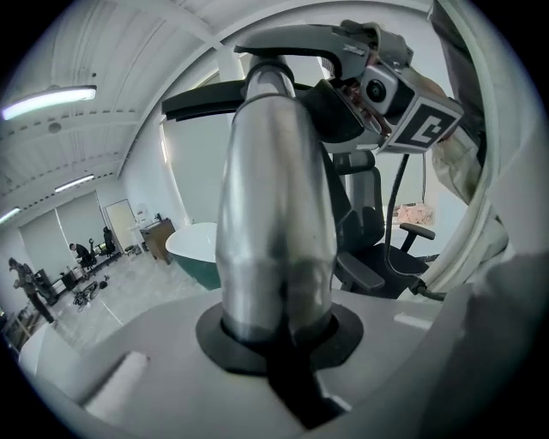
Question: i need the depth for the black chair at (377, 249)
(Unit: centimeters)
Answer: Approximately 78.6 centimeters.

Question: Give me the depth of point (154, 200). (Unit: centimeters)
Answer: Approximately 224.9 centimeters.

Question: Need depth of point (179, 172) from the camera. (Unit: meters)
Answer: Approximately 1.867 meters.

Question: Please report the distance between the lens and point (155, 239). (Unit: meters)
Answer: Approximately 1.898 meters.

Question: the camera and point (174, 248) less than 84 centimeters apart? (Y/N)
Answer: N.

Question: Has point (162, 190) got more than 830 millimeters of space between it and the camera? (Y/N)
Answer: Y.

